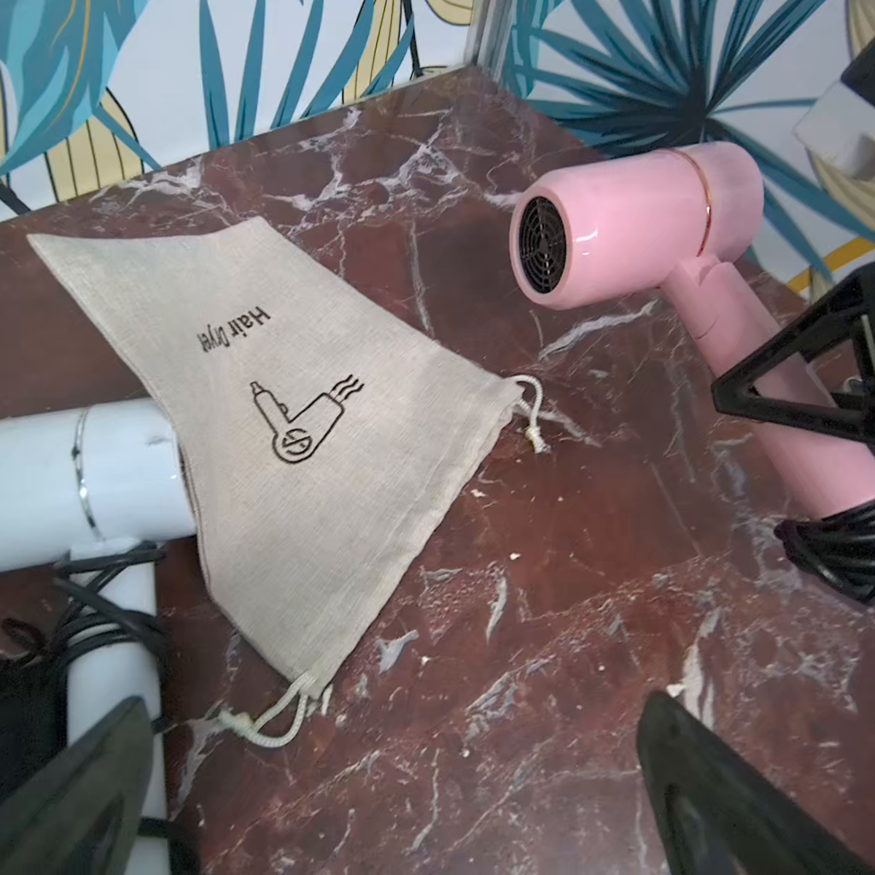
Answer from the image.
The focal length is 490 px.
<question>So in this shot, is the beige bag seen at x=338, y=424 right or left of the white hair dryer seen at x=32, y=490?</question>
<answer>Right</answer>
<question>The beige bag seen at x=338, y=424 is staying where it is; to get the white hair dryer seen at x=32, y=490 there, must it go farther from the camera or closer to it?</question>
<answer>Farther</answer>
